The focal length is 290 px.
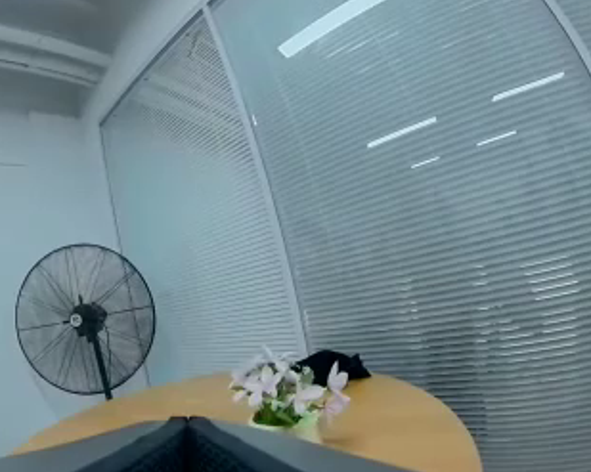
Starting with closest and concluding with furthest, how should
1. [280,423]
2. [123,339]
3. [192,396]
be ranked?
[280,423] → [192,396] → [123,339]

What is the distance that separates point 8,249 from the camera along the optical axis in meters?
1.110

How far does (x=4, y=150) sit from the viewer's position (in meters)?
1.219

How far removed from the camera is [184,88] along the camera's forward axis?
1.319 meters

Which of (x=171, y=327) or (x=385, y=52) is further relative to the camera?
(x=171, y=327)

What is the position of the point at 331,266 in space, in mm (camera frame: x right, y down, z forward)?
(123, 101, 1008)

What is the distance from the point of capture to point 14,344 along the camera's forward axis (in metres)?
0.987

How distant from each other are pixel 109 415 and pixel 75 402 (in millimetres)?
1048

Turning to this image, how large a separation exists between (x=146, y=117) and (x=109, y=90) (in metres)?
0.560

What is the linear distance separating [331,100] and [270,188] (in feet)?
1.238

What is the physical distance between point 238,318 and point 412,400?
30.17 inches

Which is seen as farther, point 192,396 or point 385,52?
point 385,52

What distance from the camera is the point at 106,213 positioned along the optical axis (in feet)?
5.317

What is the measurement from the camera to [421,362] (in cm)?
87.1

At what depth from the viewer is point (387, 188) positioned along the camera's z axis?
0.937 metres

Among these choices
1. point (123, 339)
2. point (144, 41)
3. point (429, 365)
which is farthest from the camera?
point (144, 41)

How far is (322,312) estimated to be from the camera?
101.3 centimetres

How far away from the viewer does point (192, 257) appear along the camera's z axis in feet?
4.237

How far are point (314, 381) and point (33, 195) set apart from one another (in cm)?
191.8

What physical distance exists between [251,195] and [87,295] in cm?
97.1

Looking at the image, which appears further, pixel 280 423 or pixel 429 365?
pixel 429 365

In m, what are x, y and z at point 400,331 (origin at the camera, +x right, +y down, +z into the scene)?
(0.337, 0.284, 0.905)

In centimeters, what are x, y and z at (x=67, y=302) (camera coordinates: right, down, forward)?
(-110.6, 32.1, 109.3)
